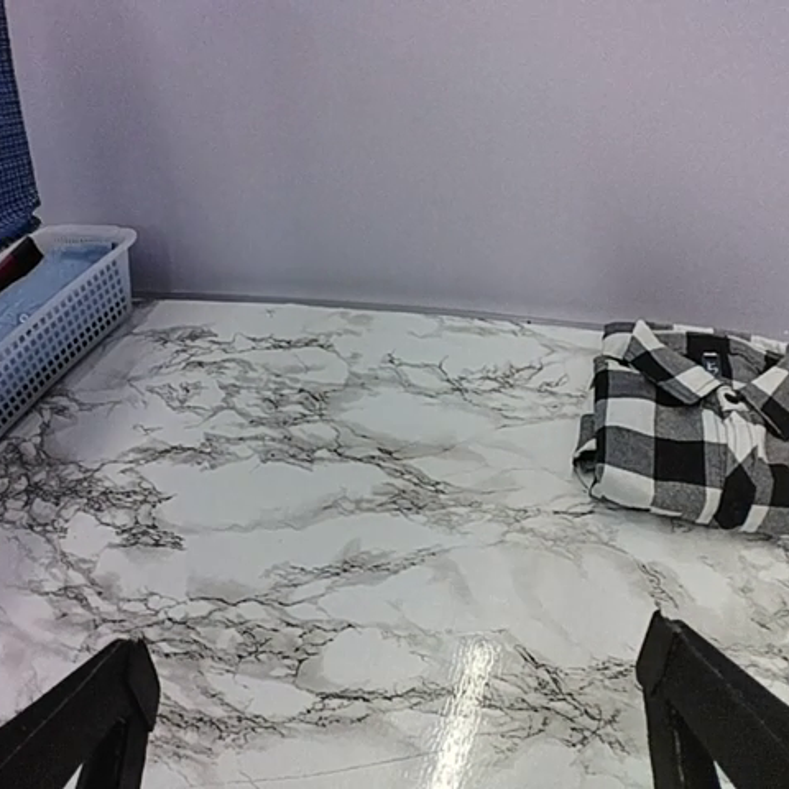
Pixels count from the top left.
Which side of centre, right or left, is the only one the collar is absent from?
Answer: left
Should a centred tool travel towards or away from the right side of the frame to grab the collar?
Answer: towards
